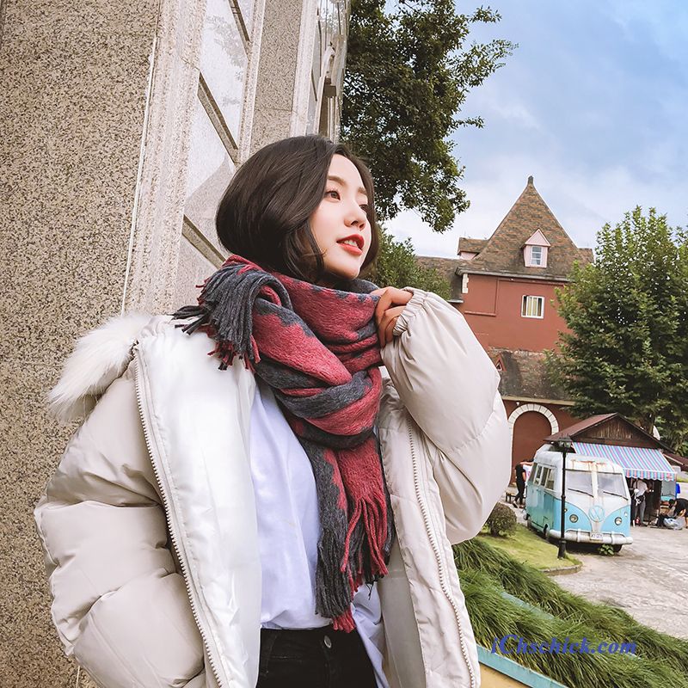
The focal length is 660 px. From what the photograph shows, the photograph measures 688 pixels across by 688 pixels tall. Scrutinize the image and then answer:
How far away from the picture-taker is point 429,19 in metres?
12.7

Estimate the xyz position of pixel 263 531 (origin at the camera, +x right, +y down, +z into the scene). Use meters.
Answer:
(-0.18, 0.41, 1.44)

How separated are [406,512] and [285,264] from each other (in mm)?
690

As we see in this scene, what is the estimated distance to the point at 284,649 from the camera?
1.44m

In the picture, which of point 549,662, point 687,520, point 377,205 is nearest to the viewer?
point 549,662

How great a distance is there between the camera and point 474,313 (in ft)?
108

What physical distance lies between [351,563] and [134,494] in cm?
50

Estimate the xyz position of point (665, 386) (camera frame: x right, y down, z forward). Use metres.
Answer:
(10.95, 1.45, 22.47)

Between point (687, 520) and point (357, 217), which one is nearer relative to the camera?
point (357, 217)

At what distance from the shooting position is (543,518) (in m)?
15.8

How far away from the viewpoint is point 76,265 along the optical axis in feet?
7.14

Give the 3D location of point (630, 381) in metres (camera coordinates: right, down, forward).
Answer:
(10.07, 1.31, 23.16)

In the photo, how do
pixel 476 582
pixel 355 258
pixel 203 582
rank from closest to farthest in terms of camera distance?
pixel 203 582 < pixel 355 258 < pixel 476 582

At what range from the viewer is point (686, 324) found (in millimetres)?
22812

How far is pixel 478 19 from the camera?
1348 cm

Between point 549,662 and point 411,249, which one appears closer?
point 549,662

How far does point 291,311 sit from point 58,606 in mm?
758

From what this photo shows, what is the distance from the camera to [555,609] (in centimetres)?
677

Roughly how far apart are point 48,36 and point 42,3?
0.42 ft

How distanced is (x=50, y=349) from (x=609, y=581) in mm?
12024

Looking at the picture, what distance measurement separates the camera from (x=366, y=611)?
5.36ft

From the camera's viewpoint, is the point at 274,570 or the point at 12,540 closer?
the point at 274,570

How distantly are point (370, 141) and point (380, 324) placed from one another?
11.7 metres
